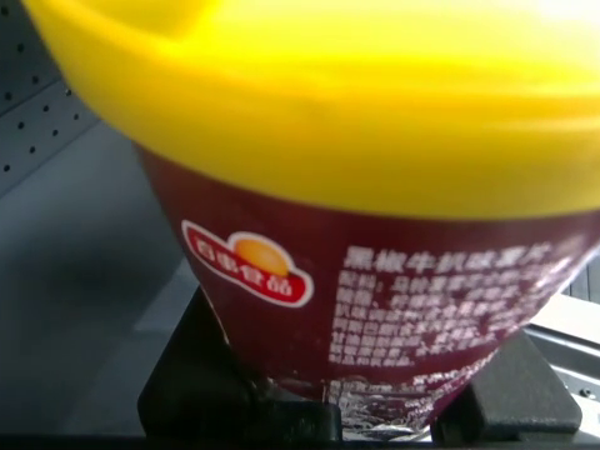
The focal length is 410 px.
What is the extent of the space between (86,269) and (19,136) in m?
0.121

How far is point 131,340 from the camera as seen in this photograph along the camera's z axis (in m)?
0.256

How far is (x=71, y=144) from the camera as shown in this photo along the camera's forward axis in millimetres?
355

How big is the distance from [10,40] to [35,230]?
13.1cm

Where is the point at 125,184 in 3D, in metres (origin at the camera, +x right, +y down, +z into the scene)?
(-0.143, -0.033, 0.336)

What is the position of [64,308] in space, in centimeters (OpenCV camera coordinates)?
(-15.2, 5.4, 26.2)

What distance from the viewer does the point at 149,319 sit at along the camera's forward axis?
266 millimetres

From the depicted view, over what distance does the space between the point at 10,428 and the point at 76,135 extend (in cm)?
24.1

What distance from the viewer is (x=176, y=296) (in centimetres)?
28.0

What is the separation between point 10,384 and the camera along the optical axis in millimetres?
229

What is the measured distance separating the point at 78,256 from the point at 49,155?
110 millimetres

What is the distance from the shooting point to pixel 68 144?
35.4 cm

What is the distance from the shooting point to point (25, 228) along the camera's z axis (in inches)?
11.58

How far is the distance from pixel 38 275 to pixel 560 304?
1.799 ft

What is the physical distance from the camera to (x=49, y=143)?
336 mm

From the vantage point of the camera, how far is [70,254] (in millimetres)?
287

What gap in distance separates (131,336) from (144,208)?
10.8 cm

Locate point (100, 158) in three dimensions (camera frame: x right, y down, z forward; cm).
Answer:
(-17.1, -5.7, 35.0)
